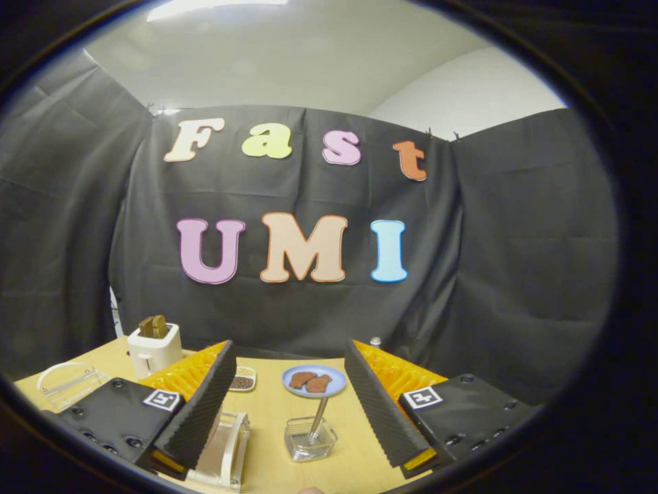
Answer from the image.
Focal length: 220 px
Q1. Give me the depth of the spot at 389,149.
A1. Around 43.6 inches

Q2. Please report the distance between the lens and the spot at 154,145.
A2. Around 32.0 inches

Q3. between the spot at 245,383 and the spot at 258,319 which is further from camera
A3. The spot at 258,319

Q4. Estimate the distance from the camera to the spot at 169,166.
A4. Around 32.9 inches

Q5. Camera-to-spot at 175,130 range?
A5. Around 33.8 inches

